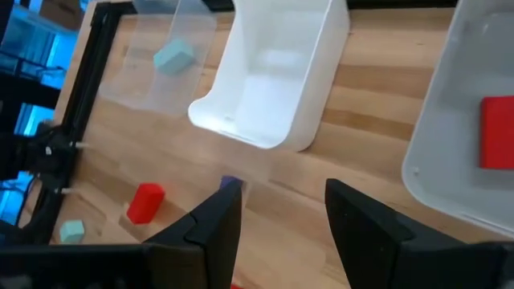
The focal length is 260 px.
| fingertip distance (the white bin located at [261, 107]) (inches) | 10.0 |
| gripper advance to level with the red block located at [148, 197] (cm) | 25.2 |
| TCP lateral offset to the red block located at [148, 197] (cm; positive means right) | -18.7 |
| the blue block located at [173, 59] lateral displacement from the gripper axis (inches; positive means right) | -6.0 |
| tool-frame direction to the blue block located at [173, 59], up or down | up |
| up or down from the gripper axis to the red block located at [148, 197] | down |
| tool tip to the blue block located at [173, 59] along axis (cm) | 34.1 |
